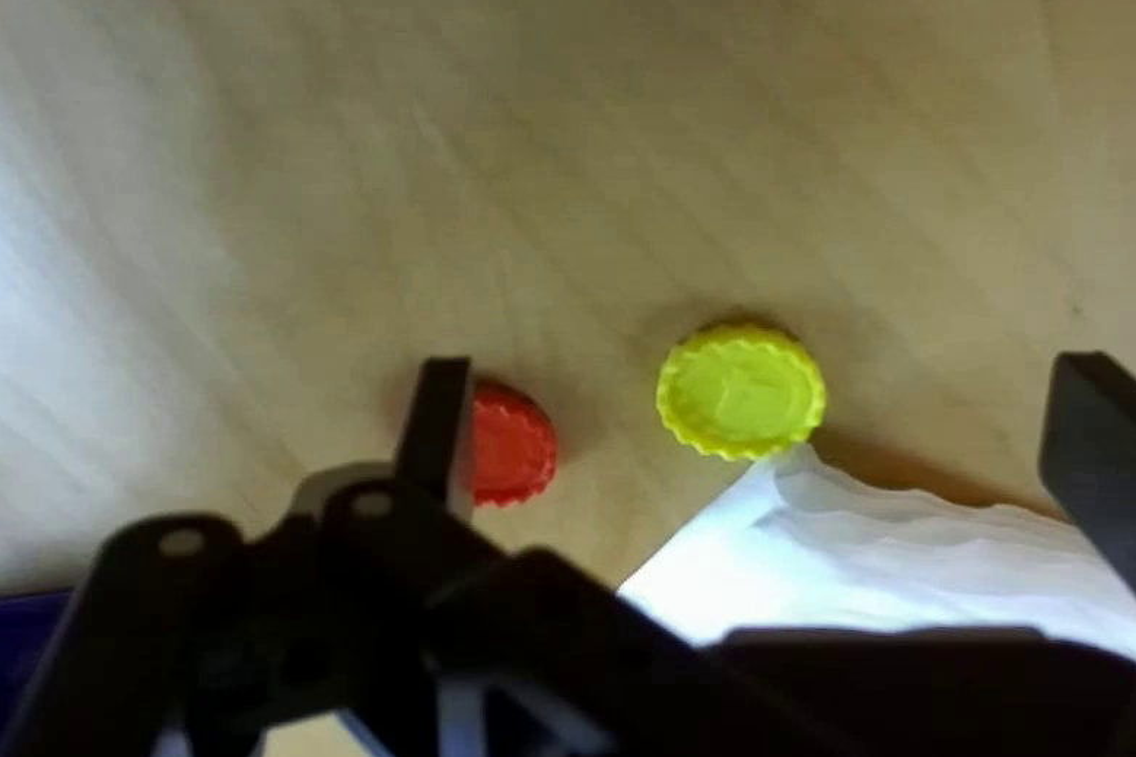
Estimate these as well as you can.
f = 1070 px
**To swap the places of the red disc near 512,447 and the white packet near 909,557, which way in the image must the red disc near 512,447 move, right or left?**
right

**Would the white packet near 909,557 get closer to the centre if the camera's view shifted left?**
no

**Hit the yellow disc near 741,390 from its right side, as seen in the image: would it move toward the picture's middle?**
yes

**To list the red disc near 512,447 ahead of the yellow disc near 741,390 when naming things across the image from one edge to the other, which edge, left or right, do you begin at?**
left

